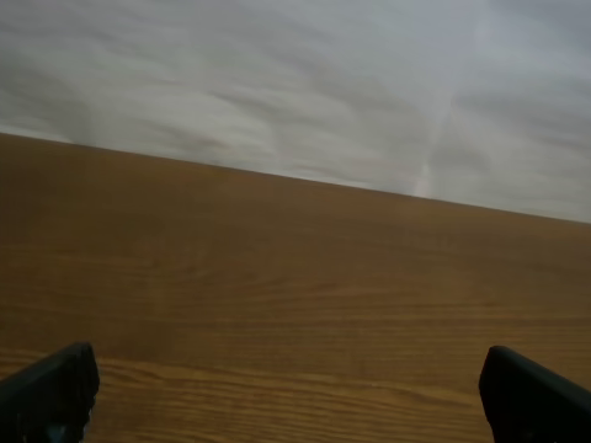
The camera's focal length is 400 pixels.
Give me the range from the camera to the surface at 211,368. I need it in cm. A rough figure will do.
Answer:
30
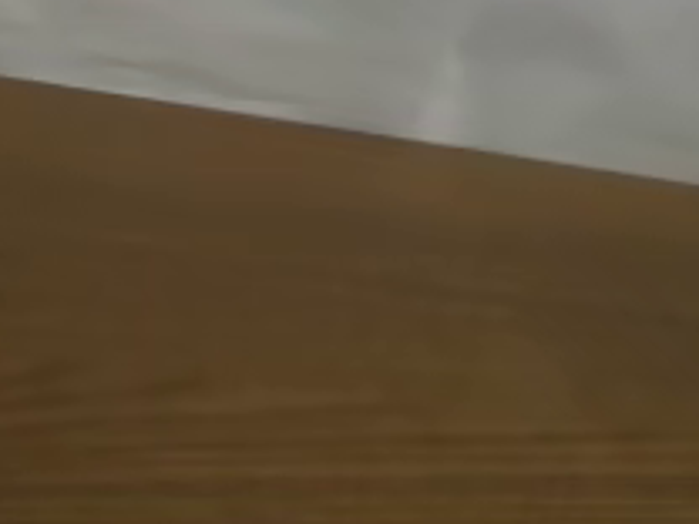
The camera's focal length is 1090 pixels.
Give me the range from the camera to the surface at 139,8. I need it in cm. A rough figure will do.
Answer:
61
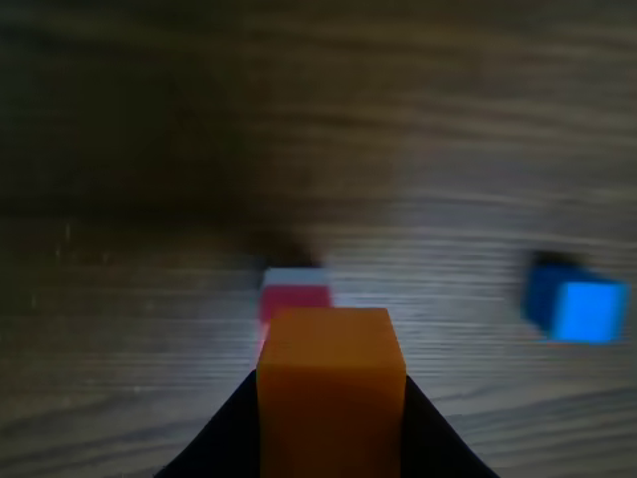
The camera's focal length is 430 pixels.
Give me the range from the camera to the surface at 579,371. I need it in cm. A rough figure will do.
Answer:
21
